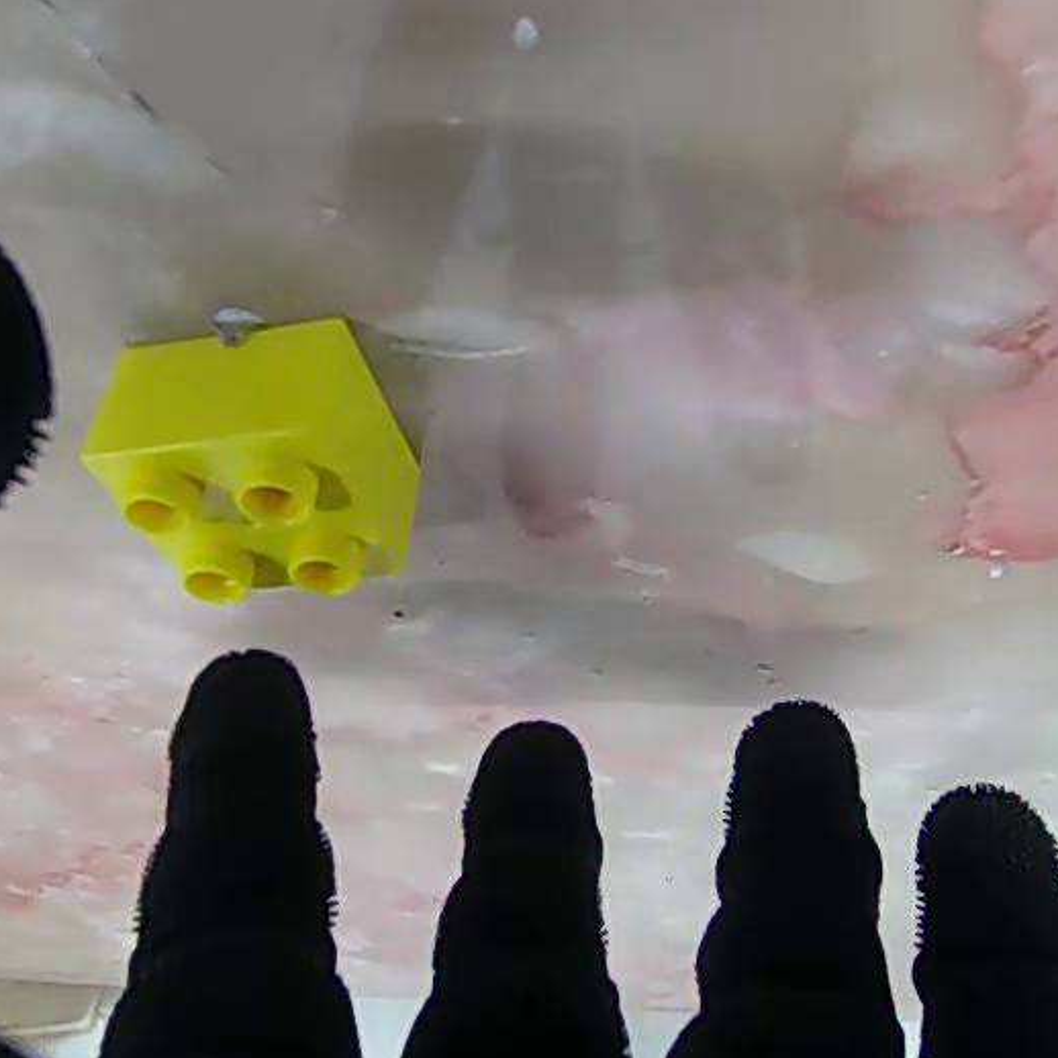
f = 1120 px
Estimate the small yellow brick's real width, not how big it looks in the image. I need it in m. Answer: 0.046 m
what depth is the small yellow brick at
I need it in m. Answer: 0.139 m
